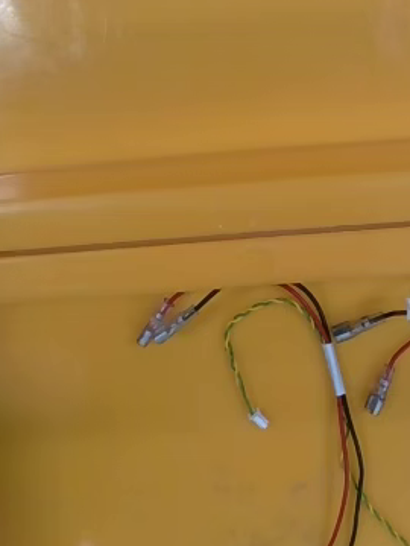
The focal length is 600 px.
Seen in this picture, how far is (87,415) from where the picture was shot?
0.879 feet

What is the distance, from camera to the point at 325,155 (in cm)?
21.5

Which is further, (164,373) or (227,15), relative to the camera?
(164,373)

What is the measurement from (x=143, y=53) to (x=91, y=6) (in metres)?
0.025

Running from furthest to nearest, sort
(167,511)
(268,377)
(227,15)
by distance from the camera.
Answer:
(167,511), (268,377), (227,15)

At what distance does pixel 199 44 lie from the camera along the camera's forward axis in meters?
0.224

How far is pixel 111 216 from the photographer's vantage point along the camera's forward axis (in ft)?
0.590

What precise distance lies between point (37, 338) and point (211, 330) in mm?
75

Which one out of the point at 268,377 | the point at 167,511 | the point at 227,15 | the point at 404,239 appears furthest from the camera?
the point at 167,511

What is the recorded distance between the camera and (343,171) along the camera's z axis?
7.21 inches

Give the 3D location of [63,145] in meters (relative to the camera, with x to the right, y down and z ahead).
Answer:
(-0.056, -0.050, 0.237)

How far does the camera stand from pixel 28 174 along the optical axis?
0.779 ft

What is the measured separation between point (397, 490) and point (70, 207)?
194mm

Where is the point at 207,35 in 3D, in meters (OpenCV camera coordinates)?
(0.001, -0.088, 0.223)

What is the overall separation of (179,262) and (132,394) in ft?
0.335

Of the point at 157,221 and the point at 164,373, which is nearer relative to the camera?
the point at 157,221

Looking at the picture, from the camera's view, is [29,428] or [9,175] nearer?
[9,175]

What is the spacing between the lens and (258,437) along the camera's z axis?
0.265 metres

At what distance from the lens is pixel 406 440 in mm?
261

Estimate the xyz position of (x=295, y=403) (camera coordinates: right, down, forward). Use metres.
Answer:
(0.039, 0.057, 0.260)

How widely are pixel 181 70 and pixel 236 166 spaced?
0.046 meters

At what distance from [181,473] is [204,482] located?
0.037 feet

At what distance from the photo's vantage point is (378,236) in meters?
0.176
